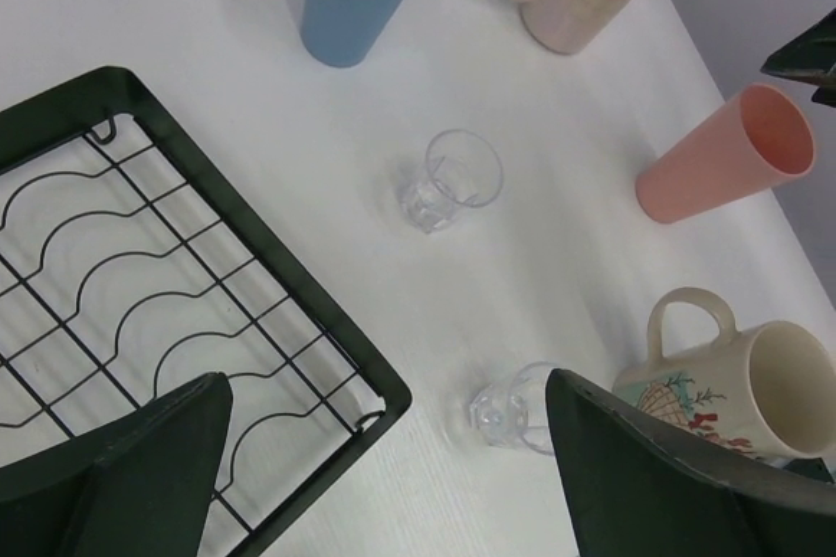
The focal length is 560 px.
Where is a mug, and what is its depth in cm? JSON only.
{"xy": [764, 380], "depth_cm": 41.7}
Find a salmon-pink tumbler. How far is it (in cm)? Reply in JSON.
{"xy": [770, 131], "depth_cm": 49.9}
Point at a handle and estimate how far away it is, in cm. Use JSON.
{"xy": [702, 298], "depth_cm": 39.7}
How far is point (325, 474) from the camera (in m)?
0.35
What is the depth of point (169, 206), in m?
0.39
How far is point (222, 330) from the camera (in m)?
0.37
